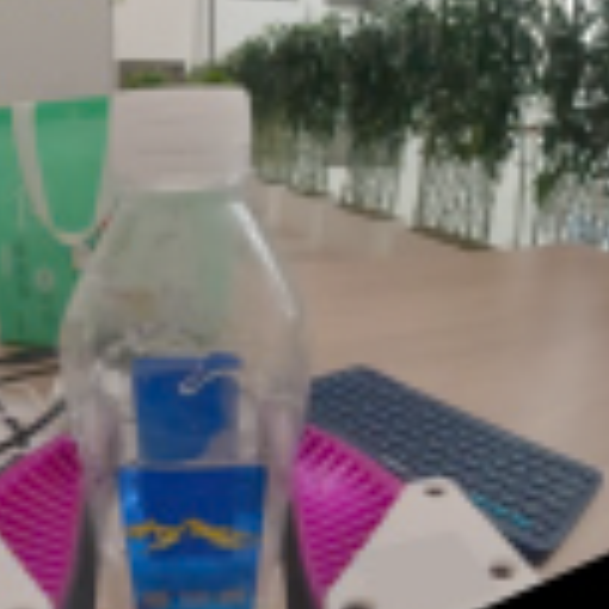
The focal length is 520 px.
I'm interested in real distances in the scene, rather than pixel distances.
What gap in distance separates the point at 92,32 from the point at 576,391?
108.29 inches

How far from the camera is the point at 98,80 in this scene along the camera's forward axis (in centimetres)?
240.9

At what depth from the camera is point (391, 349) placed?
23.13 inches

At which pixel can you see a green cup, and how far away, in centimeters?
(44, 194), 45.2 centimeters

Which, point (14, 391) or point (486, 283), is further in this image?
point (486, 283)

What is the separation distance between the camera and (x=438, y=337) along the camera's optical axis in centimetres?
62.7

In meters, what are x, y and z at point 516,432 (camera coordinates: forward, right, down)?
(0.408, 0.184, 0.114)

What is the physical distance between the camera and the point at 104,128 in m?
0.45

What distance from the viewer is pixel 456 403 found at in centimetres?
46.3

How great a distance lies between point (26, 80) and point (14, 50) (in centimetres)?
18.3

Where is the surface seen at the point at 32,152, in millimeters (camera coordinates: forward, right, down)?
(438, -259, -143)

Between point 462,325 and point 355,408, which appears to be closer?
point 355,408

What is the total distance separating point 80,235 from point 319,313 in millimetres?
335

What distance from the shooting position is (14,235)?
0.46m

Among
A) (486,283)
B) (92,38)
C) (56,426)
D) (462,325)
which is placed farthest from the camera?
(92,38)

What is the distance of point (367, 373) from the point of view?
48.9 cm

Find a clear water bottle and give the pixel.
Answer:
(182, 385)

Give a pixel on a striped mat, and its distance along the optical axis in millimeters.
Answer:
(462, 456), 362 millimeters

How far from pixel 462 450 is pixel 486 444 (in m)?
0.02

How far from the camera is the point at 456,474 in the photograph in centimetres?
34.0
